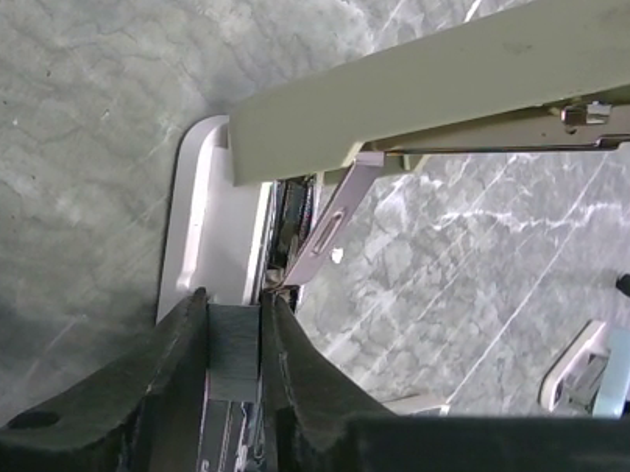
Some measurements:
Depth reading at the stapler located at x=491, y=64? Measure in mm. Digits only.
98

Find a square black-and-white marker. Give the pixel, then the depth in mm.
not visible

